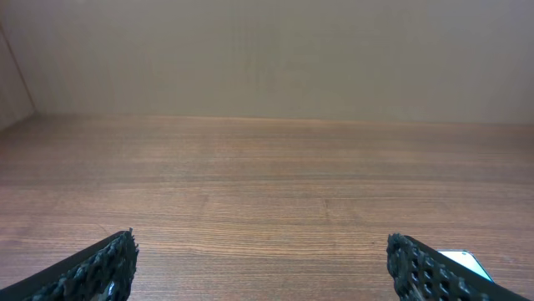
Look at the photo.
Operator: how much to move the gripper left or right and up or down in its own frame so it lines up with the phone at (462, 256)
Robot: right 0.217 m, down 0.163 m
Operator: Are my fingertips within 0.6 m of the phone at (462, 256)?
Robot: yes
